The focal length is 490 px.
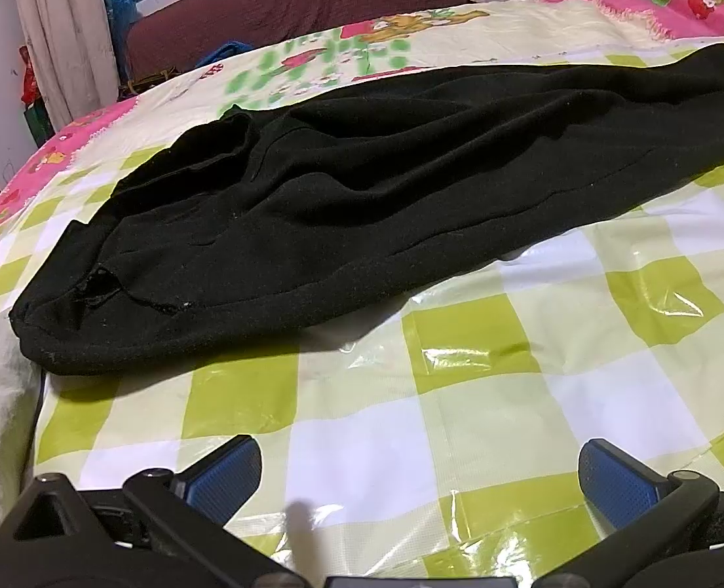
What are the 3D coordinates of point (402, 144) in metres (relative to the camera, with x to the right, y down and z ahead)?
(0.029, -0.113, 0.356)

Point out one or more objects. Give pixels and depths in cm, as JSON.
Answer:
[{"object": "green-and-white checked plastic sheet", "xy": [613, 332], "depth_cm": 20.3}]

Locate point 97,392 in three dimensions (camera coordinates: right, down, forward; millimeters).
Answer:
(-159, 55, 258)

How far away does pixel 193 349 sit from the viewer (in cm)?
25.5

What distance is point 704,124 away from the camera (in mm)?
348

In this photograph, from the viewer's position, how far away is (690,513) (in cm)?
6.7

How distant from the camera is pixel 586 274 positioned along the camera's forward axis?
0.234 meters

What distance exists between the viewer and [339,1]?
1.843 meters

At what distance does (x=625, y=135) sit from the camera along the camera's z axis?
1.150ft

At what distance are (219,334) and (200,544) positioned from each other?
187 mm

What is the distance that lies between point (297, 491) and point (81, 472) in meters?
0.128

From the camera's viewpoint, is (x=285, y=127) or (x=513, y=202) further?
(x=285, y=127)

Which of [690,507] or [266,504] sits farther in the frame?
[266,504]

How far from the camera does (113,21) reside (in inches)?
75.08

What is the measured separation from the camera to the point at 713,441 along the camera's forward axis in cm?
14.7

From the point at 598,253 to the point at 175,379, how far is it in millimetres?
238

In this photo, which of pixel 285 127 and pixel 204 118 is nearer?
pixel 285 127

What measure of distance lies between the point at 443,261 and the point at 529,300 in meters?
0.052
